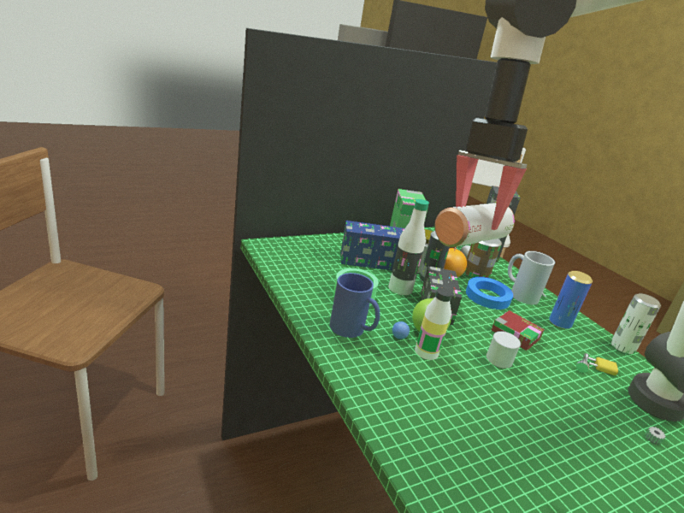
Depth estimate for the box at 369,245, please. Tell me briefly. Depth: 1.243 metres.
In this picture, how far from the camera is the mug at 530,276? Tell me briefly. Roughly 1.205 metres from the viewpoint.
What is the depth value of the gear at 655,435? Tell me briefly. The gear at 655,435 sits about 0.855 metres away.
What's the distance from my viewpoint to pixel 348,263? Tell me briefly. Roughly 1.266 metres.
What depth does the camera see the can at 635,323 at? Tell me briefly. 1.065 metres from the camera.
Which is the more faraway one, pixel 427,289 or pixel 504,22? Tell me briefly. Looks like pixel 427,289.
